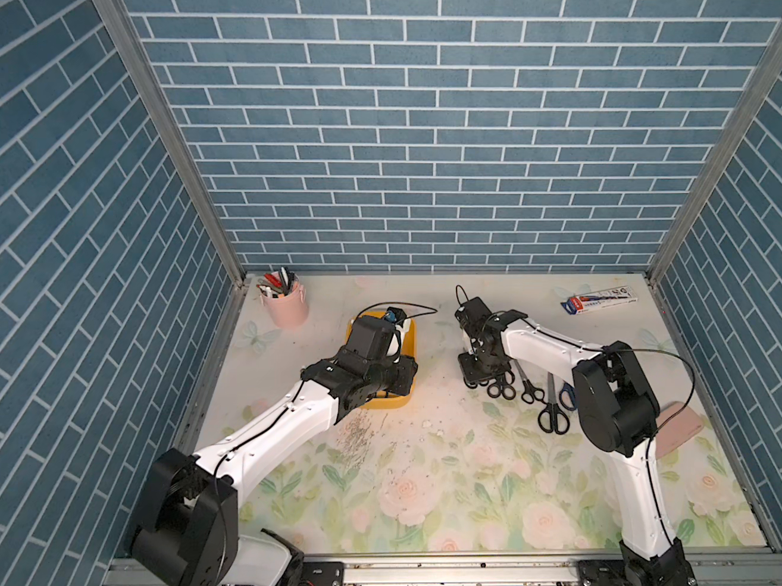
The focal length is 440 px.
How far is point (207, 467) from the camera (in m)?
0.445
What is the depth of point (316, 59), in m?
0.839
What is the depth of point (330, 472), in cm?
88.3
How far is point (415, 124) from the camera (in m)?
0.935
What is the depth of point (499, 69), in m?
0.854
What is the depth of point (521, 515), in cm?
83.2
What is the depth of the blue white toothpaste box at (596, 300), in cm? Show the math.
Real size ≈ 19.5 cm
Endpoints: (562, 307), (631, 293)
Size in pixels = √((631 - 562)² + (307 - 293)²) = 70 px
Distance from the camera = focal length · real size / size in pixels = 440 · 19.5 / 70 = 122.6 cm
